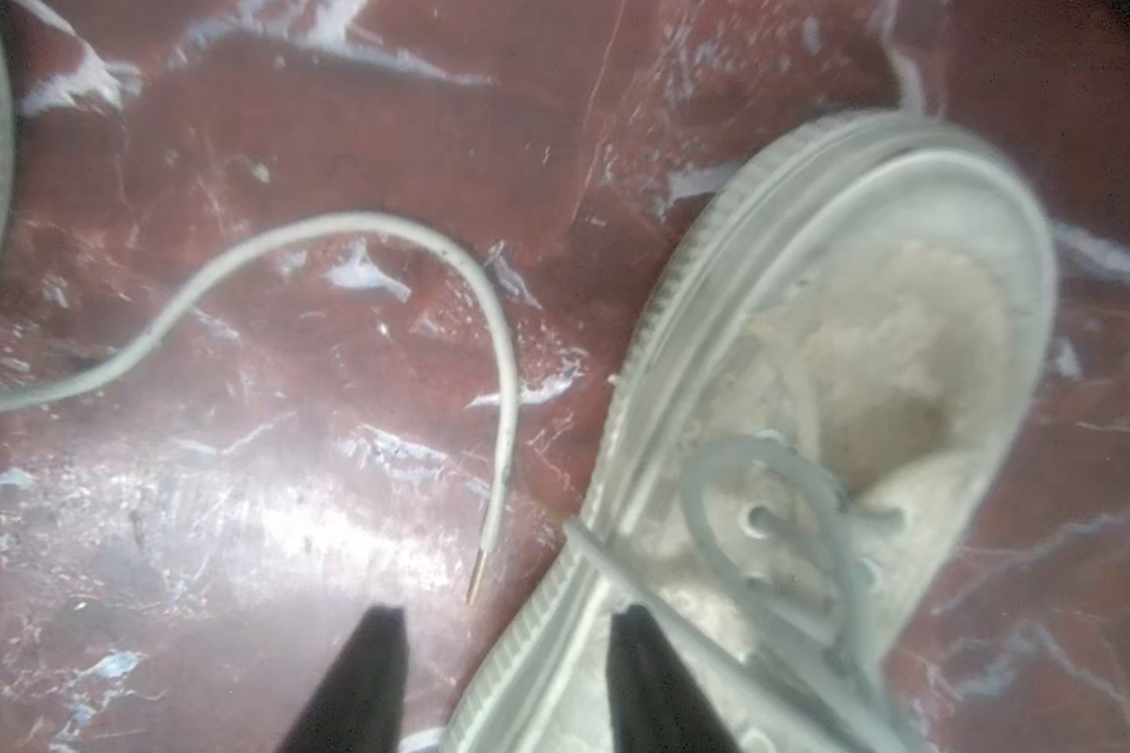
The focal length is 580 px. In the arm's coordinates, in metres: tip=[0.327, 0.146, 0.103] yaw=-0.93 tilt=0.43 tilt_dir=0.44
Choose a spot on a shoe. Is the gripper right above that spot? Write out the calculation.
Shoe: at (830, 374)
Going straight down, the gripper lands at: (481, 458)
Offset right in the picture ≈ 0.083 m
Offset up in the picture ≈ 0.032 m
Picture right, in the arm's axes = (cos(yaw), sin(yaw)) = (cos(-0.93), sin(-0.93)) = (0.598, -0.802)
Picture up, in the arm's axes = (-sin(yaw), cos(yaw)) = (0.802, 0.598)
Move = offset right * picture right + offset up * picture up = 0.083 * (0.598, -0.802) + 0.032 * (0.802, 0.598) = (0.075, -0.047) m
Goal = tip + move = (0.327, 0.146) + (0.075, -0.047) = (0.402, 0.099) m
Length of the move = sqrt(0.075^2 + (-0.047)^2) = 0.089 m
Lined up (within 0.02 m)? 0.089 >= 0.02, so no
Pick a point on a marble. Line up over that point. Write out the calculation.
Marble: at (492, 16)
Going straight down, the gripper lands at: (481, 458)
Offset right in the picture ≈ 0.003 m
Offset up in the picture ≈ 0.126 m
Picture right, in the arm's axes = (cos(yaw), sin(yaw)) = (cos(-0.93), sin(-0.93)) = (0.598, -0.802)
Picture up, in the arm's axes = (-sin(yaw), cos(yaw)) = (0.802, 0.598)
Move = offset right * picture right + offset up * picture up = 0.003 * (0.598, -0.802) + 0.126 * (0.802, 0.598) = (0.103, 0.073) m
Goal = tip + move = (0.327, 0.146) + (0.103, 0.073) = (0.430, 0.219) m
Length of the move = sqrt(0.103^2 + 0.073^2) = 0.126 m
Lined up to begin with (within 0.02 m)? 0.126 >= 0.02, so no
